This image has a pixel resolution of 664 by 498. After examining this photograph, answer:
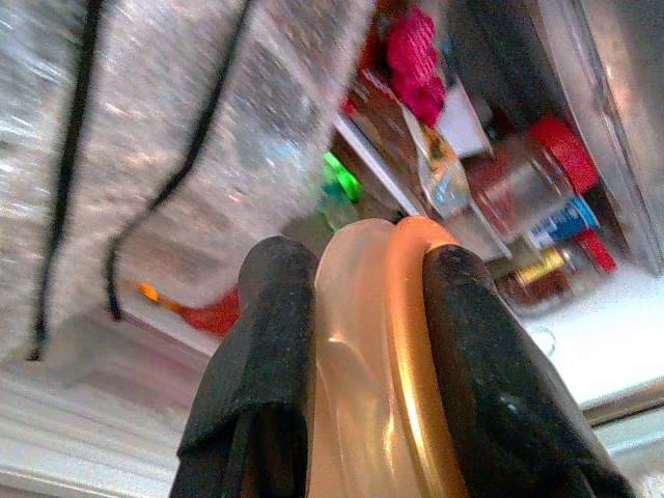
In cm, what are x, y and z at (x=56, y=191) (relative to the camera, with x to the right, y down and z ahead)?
(-16.7, -3.4, 25.0)

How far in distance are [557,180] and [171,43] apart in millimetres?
407

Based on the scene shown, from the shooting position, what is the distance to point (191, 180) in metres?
0.304

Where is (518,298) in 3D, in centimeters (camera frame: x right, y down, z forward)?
(26.3, 7.3, 60.3)

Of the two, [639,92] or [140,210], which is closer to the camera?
[140,210]

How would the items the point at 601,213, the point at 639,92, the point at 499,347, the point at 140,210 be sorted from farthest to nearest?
the point at 601,213, the point at 639,92, the point at 140,210, the point at 499,347

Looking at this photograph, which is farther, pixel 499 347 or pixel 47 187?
pixel 47 187

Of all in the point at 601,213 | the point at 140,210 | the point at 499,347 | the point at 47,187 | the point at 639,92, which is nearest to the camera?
the point at 499,347

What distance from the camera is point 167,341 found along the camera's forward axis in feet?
2.013

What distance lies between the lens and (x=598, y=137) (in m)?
0.426

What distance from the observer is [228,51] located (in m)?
0.243

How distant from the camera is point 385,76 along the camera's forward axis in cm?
38.7

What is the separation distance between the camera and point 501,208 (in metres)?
0.473

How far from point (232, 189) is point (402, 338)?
0.282 metres

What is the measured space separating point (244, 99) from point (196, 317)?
404mm

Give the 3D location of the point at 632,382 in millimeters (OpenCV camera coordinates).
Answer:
(380, 173, 533)

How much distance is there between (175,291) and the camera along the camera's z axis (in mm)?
411

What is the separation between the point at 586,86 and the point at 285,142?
284 mm

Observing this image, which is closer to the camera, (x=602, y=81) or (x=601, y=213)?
(x=602, y=81)

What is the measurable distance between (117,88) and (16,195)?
0.087 meters

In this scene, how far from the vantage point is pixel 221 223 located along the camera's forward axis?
35.0 cm

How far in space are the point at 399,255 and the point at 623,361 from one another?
0.608 m

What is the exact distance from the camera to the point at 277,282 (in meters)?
0.078
